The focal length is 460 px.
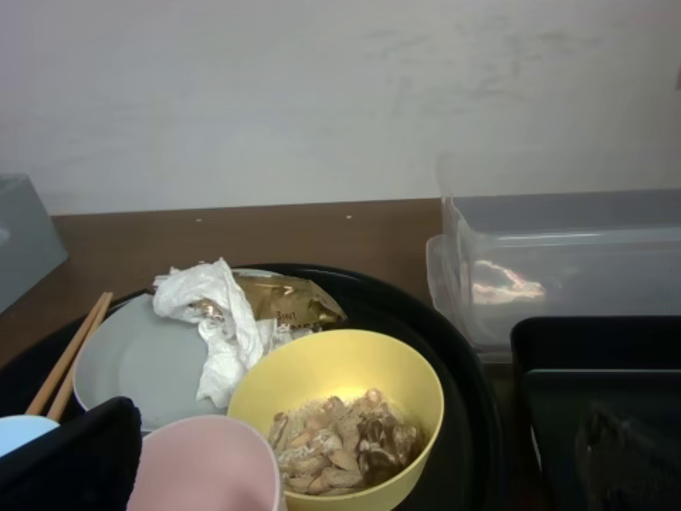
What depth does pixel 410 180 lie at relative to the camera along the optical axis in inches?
23.93

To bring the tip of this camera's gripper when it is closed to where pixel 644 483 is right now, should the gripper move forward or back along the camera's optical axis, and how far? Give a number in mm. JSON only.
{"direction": "back", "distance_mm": 23}

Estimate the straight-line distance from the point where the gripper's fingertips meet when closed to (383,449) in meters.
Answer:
0.180

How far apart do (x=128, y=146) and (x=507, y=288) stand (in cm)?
52.9

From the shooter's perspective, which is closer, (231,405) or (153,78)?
(231,405)

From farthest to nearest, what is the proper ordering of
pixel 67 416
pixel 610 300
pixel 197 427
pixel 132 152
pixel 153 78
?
pixel 132 152 → pixel 153 78 → pixel 67 416 → pixel 610 300 → pixel 197 427

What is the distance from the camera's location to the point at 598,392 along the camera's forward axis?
0.993 feet

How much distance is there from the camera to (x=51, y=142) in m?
0.624

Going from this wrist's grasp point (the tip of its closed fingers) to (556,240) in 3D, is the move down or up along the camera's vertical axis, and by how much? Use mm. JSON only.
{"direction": "up", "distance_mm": 44}

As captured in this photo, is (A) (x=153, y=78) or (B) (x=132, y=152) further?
(B) (x=132, y=152)

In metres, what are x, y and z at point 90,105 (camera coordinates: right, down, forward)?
(-0.318, -0.191, 0.593)

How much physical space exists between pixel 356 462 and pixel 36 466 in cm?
21.1

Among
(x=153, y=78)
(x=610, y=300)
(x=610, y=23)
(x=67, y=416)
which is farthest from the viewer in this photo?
(x=153, y=78)

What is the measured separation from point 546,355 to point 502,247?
3.61 inches

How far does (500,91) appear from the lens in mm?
539

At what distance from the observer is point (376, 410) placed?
0.293 meters

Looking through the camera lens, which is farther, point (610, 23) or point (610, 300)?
point (610, 23)

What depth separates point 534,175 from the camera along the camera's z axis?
58.8 cm

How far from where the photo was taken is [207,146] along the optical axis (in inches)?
23.95

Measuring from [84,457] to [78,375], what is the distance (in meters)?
0.310

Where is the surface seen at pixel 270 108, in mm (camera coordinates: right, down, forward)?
(-87, -183, 575)

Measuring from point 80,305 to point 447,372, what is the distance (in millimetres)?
363

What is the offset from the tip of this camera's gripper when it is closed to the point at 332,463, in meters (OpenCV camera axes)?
(-0.007, 0.080, 0.160)

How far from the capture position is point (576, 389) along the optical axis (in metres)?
0.307

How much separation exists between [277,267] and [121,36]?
0.351m

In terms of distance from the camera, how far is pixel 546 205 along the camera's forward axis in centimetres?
48.8

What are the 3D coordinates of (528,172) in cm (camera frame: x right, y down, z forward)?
(24.3, -10.7, 58.6)
